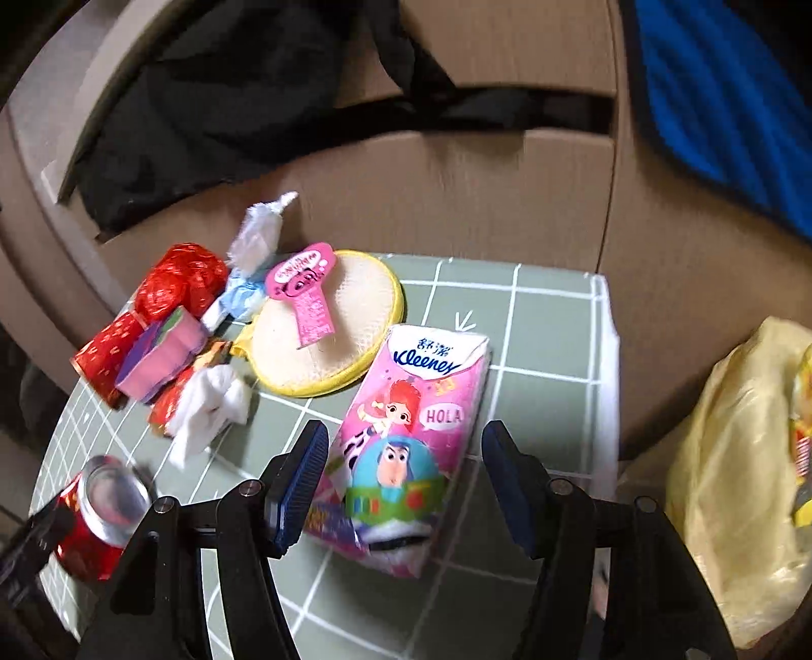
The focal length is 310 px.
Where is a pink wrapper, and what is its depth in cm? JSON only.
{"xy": [399, 448], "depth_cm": 11.3}
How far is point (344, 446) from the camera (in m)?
0.121
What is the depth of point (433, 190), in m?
0.185
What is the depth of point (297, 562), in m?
0.112
